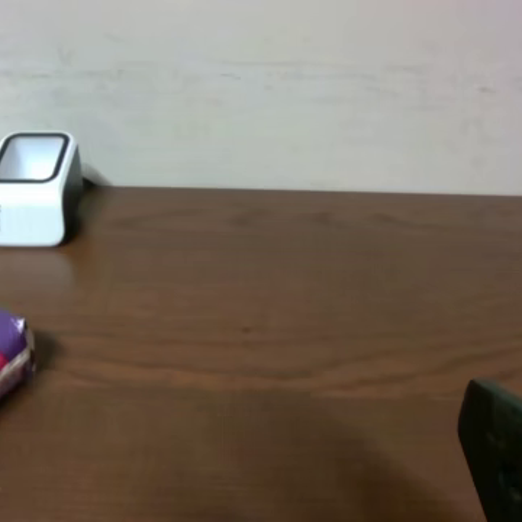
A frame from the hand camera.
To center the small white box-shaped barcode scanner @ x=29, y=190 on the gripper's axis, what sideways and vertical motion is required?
Go 18 cm to the left and 6 cm down.
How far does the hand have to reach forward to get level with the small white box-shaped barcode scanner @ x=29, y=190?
37 cm or so.
